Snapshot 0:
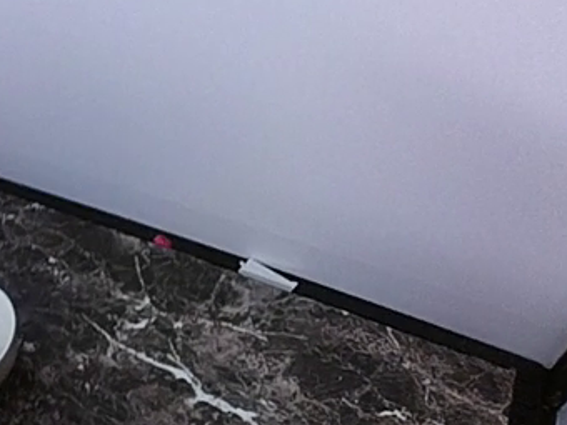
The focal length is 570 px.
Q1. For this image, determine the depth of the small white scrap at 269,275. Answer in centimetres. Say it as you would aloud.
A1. sixty centimetres

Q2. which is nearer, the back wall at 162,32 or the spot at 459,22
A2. the spot at 459,22

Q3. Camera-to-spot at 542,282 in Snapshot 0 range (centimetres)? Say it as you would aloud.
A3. fifty centimetres

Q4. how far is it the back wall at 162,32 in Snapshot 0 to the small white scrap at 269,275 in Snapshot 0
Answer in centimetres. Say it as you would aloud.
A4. twenty-seven centimetres

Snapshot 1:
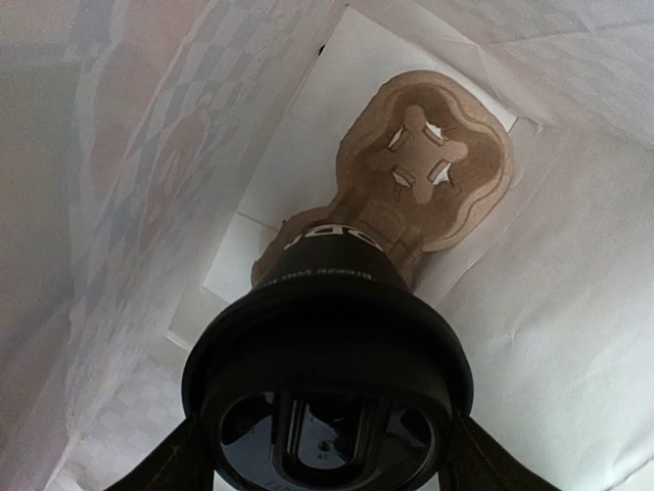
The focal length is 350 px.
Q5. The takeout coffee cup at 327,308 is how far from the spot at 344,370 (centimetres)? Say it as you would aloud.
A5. two centimetres

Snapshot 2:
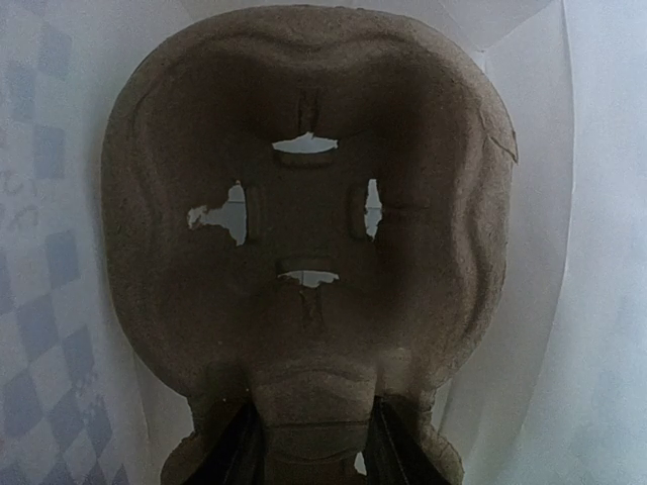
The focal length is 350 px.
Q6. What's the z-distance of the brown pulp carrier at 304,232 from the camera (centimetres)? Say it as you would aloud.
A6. thirteen centimetres

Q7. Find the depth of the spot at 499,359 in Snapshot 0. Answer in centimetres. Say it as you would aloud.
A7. fifty-six centimetres

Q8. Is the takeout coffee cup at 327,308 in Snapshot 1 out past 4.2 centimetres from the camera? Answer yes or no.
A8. yes

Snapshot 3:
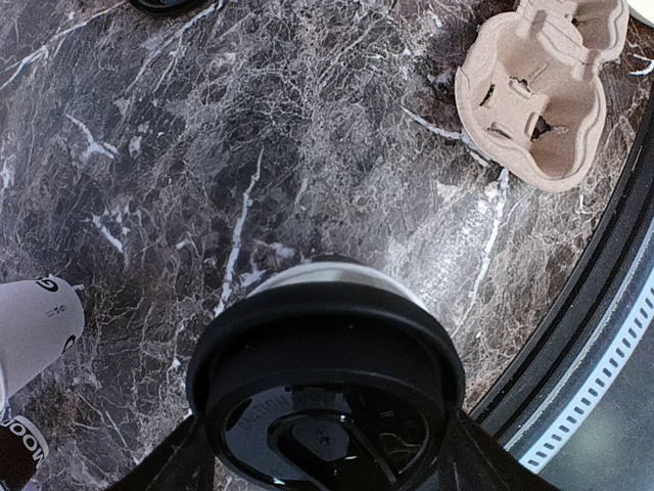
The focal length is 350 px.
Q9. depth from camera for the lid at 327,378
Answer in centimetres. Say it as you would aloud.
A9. seven centimetres

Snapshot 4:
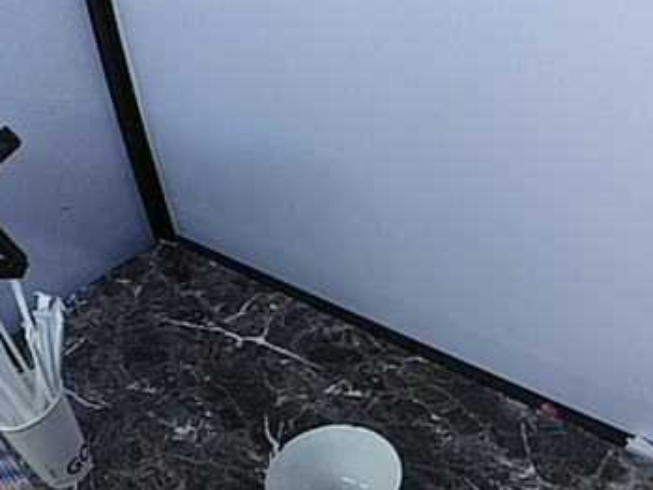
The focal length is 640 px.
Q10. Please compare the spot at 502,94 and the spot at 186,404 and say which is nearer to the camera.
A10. the spot at 502,94

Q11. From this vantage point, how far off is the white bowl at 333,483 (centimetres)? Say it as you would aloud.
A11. fifty-five centimetres

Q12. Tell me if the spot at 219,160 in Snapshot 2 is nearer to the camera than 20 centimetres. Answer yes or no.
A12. yes

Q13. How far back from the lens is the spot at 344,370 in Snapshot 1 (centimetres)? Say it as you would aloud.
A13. seven centimetres

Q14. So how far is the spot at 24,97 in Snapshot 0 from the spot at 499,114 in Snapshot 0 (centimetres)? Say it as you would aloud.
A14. forty-seven centimetres

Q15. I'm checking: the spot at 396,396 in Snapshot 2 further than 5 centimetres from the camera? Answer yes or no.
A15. yes

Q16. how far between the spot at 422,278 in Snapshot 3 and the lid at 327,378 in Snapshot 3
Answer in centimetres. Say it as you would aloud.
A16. seventeen centimetres

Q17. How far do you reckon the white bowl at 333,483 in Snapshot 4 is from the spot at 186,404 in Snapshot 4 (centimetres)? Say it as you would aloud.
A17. twenty-three centimetres

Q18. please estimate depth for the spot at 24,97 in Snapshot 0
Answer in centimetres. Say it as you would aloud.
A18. fifty-seven centimetres

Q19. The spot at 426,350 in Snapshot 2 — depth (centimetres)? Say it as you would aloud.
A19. nine centimetres

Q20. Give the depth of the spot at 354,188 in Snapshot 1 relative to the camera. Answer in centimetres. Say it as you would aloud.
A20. nineteen centimetres

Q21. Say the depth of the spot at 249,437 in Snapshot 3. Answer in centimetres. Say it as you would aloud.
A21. nine centimetres

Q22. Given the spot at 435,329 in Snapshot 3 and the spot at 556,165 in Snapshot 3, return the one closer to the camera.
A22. the spot at 435,329 in Snapshot 3

